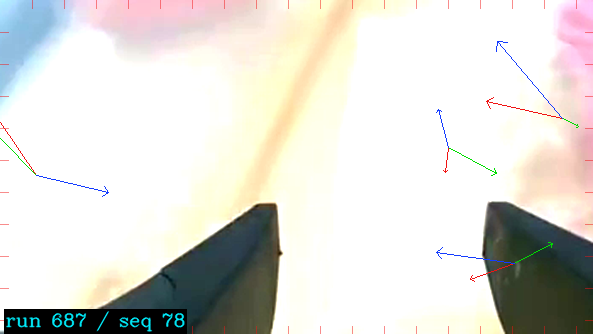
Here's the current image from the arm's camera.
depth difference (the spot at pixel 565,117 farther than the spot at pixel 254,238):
153 mm
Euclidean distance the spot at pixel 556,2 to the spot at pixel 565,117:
76 mm
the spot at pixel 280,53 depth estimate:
313 mm
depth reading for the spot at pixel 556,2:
279 mm
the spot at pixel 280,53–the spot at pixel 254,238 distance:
237 mm
